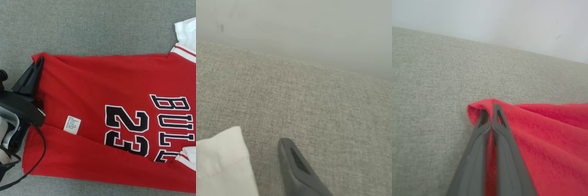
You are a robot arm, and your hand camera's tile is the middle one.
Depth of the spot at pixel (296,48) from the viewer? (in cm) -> 27.6 cm.
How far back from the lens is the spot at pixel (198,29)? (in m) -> 0.265 m.
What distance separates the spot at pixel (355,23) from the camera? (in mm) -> 244 mm.
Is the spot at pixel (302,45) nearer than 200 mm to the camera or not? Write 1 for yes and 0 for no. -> 0
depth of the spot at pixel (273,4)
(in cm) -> 23.4 cm.
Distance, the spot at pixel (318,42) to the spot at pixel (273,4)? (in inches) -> 2.6 in.
